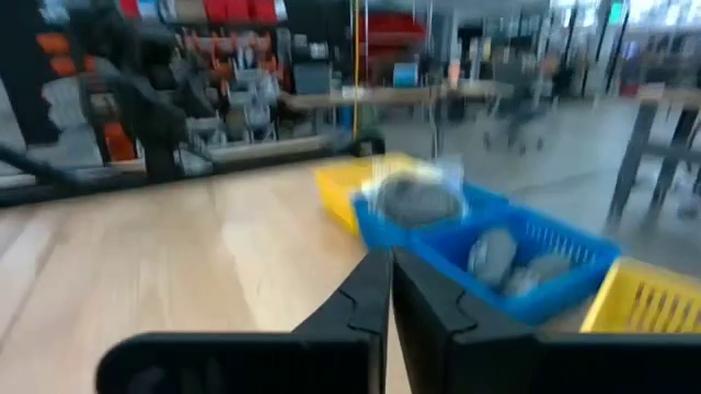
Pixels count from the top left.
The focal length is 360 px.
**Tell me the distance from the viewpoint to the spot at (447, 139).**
3.49 m.

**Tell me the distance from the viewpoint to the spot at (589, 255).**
0.32 m.

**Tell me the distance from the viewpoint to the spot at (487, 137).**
4.21 m.

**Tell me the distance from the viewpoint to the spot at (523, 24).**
4.88 m.

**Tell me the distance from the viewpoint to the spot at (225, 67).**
2.09 m.

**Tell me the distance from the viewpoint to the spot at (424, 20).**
5.11 m.

